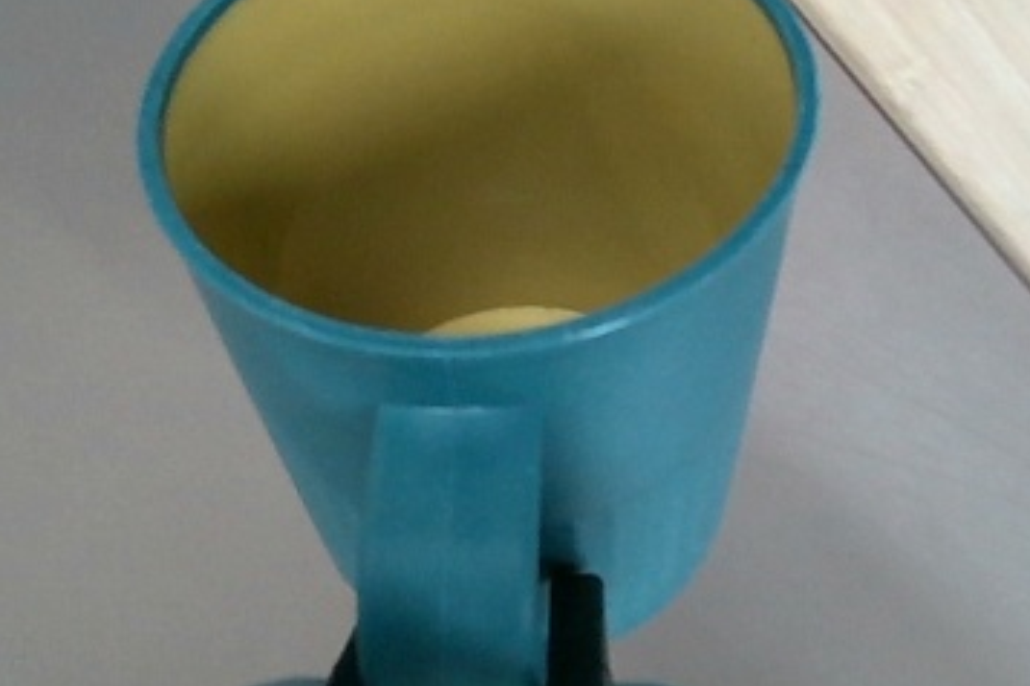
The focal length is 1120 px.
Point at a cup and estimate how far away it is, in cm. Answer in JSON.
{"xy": [477, 139], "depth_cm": 18.2}
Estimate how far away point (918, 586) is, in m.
0.442
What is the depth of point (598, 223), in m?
0.193
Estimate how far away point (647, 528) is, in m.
0.151
